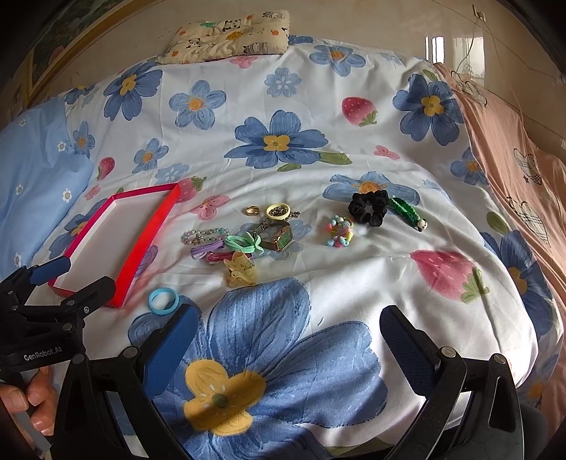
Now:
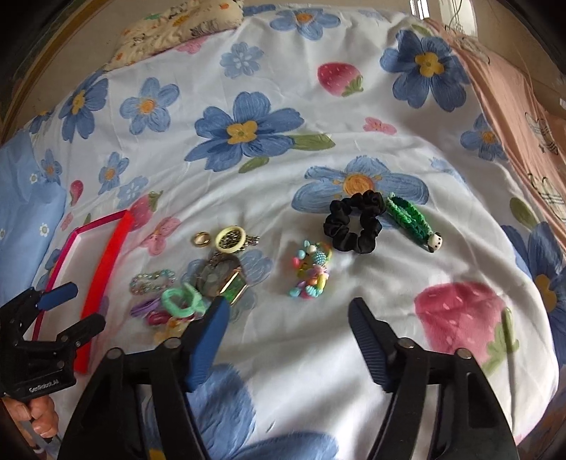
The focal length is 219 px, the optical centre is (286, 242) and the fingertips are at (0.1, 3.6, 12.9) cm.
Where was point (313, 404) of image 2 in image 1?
[350, 304]
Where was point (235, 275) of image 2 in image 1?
[286, 231]
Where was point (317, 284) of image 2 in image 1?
[346, 237]
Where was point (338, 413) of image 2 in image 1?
[368, 310]
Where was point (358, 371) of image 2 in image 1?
[378, 287]
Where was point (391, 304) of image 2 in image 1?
[394, 252]
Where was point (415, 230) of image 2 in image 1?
[408, 216]
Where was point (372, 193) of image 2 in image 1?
[381, 191]
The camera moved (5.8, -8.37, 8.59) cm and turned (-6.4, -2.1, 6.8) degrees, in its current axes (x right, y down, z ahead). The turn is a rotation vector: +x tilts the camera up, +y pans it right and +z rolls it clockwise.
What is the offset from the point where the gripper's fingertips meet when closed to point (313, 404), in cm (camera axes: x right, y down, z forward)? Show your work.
Same point in image 1: (350, 304)
Lens distortion: too large to triangulate
Estimated depth ~ 12.1 cm
Right of the camera ~ 1.9 cm
Down from the camera ~ 11.3 cm
From the fingertips = (right, down, depth) - fingertips = (1.9, 11.3, 12.1) - (0.1, 3.6, 12.9) = (1.8, 7.7, -0.8) cm
Between the fingers? no
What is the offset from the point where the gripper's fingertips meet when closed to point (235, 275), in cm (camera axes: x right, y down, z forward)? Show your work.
Same point in image 1: (286, 231)
Lens distortion: small
With the camera's turn undone = (286, 231) rotated by (6.4, 2.1, -6.8) degrees = (291, 206)
Disparity in y = 206 - 275 = -69 px
Pixels from centre = 206 - 242 = -36 px
Depth = (focal length * move down - pixels from centre * move ahead) / disparity = (219 * (-8.37) - (-36) * 8.59) / (-69) = (-1833.03 - (-309.24)) / (-69) = -1523.79 / (-69) = 22.1 cm
Right of the camera ~ -5.3 cm
Down from the camera ~ 3.4 cm
From the fingertips = (right, down, depth) - fingertips = (-5.3, 3.4, 22.1) - (0.1, 3.6, 12.9) = (-5.4, -0.2, 9.2) cm
Between the fingers? no
